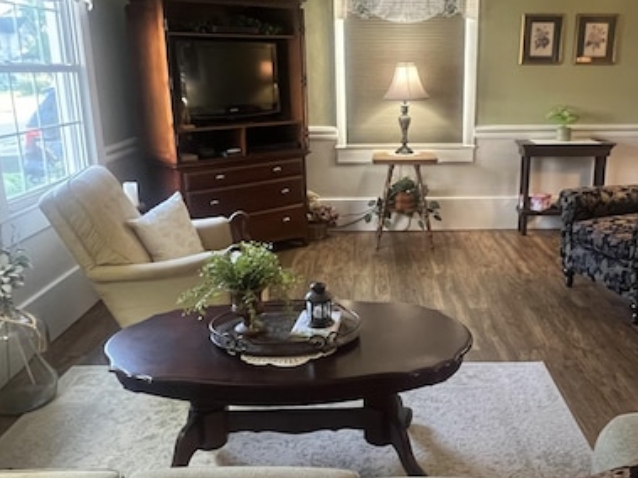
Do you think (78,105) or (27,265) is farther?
(78,105)

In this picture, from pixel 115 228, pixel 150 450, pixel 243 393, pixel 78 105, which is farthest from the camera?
pixel 78 105

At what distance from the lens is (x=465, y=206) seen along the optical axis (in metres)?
5.35

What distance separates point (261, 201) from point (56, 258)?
5.11 ft

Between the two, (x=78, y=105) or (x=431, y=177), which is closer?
(x=78, y=105)

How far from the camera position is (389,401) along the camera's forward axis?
6.78 ft

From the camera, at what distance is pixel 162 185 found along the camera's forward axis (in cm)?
454

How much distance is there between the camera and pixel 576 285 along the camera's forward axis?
3935 millimetres

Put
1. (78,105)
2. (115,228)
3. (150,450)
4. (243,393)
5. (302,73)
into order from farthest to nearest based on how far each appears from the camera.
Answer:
(302,73) > (78,105) > (115,228) > (150,450) > (243,393)

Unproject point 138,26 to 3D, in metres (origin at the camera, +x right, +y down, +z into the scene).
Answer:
(-1.17, -1.40, 4.30)

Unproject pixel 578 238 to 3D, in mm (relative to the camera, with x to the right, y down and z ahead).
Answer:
(1569, -5, 3663)

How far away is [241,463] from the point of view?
2.29 metres

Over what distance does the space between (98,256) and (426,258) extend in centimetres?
252

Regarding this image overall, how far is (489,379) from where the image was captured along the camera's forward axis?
278cm

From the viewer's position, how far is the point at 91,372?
3.06 metres

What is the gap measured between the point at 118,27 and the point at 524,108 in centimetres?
314

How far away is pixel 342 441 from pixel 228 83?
2980 millimetres

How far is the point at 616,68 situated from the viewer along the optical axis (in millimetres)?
4939

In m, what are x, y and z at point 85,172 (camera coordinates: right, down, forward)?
(-1.05, -0.30, 3.01)

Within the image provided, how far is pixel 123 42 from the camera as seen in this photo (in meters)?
4.53

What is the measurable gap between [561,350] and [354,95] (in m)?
2.95

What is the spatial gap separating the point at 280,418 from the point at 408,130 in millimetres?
3568
